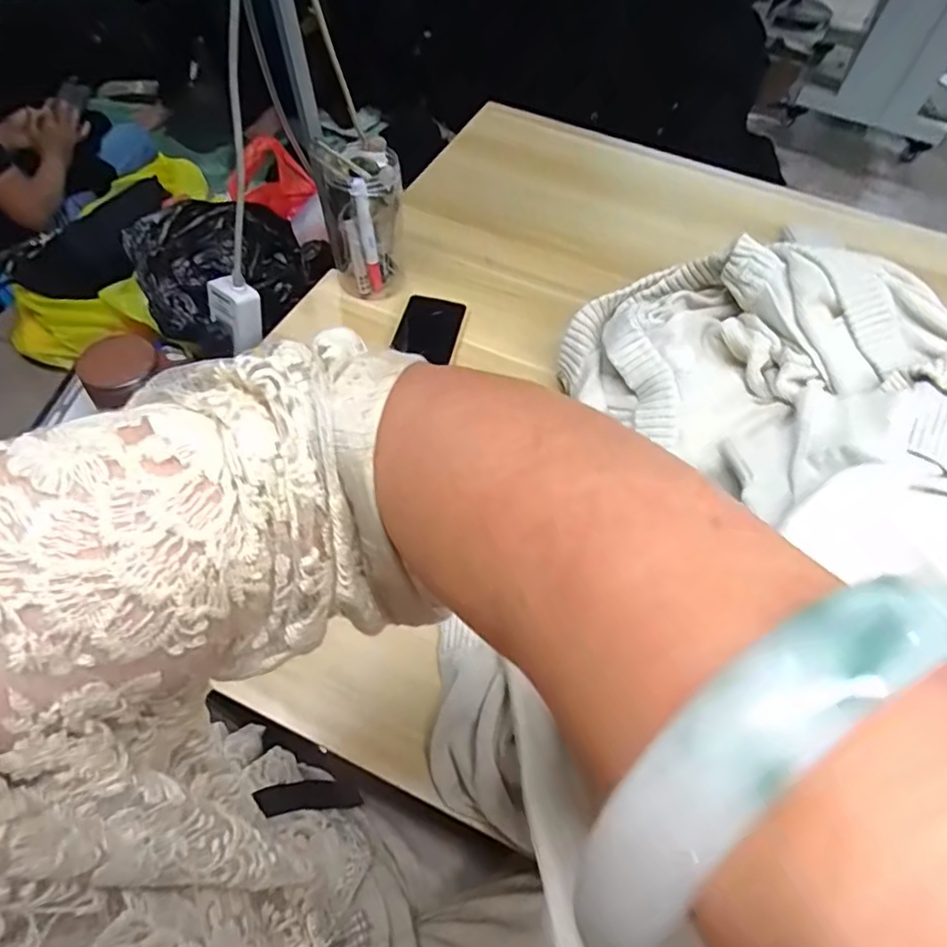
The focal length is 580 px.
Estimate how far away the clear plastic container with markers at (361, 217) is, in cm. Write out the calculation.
Opposite edges: (350, 142), (379, 296)
Physical span ≈ 18.6 cm
Span in the image = √((379 - 350)² + (296 - 142)²) = 157 px
Distance = focal length × physical span / span in the image = 580 × 18.6 / 157 = 68.7 cm
